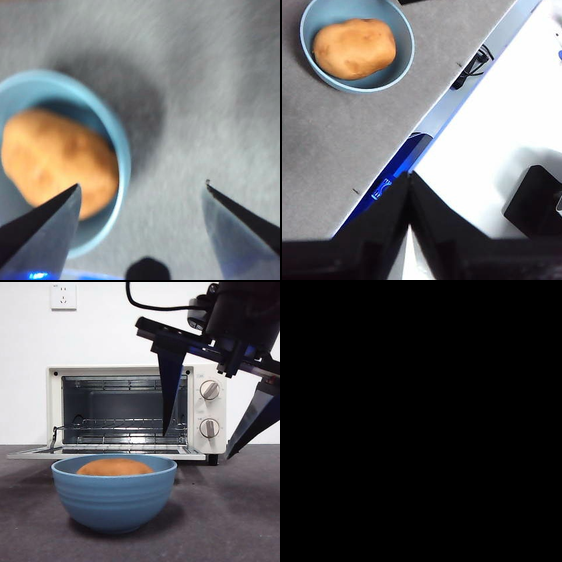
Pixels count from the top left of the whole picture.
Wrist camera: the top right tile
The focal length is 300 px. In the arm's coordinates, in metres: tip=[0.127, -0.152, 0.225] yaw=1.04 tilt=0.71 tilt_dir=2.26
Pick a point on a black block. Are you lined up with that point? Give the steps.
Black block: pixel (537, 206)
Spot straight below the gripper: (351, 207)
Offset right in the image: about 0.240 m
Offset up in the image: about 0.003 m
Image right, in the arm's axes = (cos(yaw), sin(yaw)) = (cos(1.04), sin(1.04)) = (0.506, 0.862)
Image up, in the arm's axes = (-sin(yaw), cos(yaw)) = (-0.862, 0.506)
Move = offset right * image right + offset up * image up = 0.240 * (0.506, 0.862) + 0.003 * (-0.862, 0.506) = (0.119, 0.208) m
Goal = tip + move = (0.127, -0.152) + (0.119, 0.208) = (0.246, 0.056) m
Distance to move = sqrt(0.119^2 + 0.208^2) = 0.240 m
Lined up (within 0.02 m)? 0.240 >= 0.02, so no
